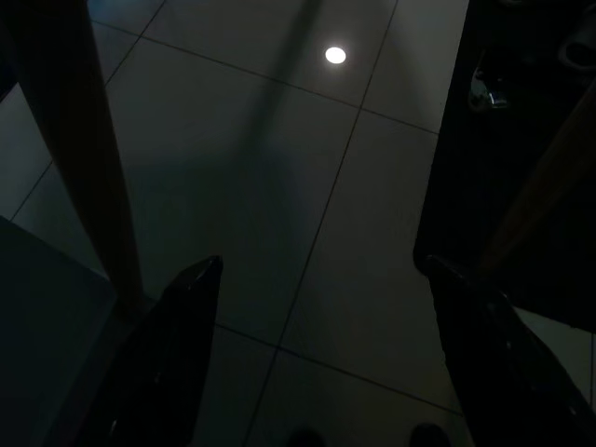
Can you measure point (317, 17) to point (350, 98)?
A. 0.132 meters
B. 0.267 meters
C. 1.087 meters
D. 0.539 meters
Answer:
B
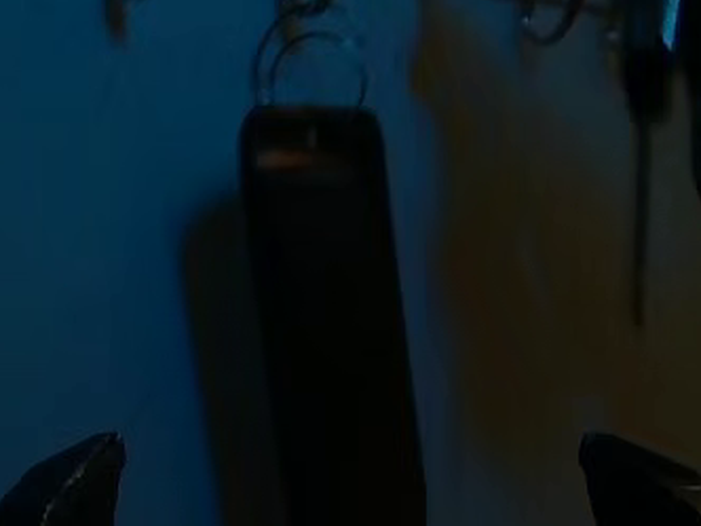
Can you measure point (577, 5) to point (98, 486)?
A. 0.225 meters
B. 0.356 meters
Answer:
A
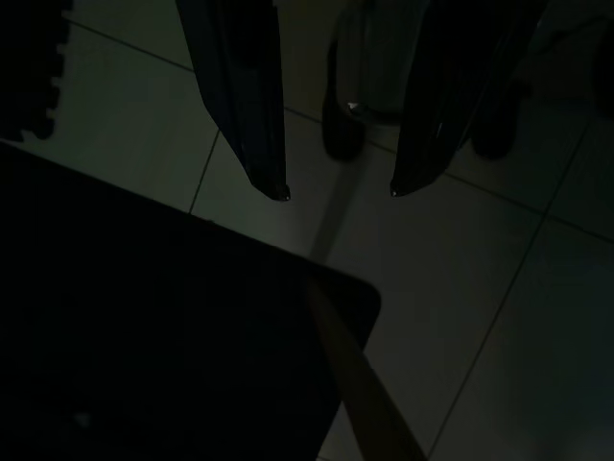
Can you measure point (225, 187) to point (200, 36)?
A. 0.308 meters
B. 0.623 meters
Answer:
B
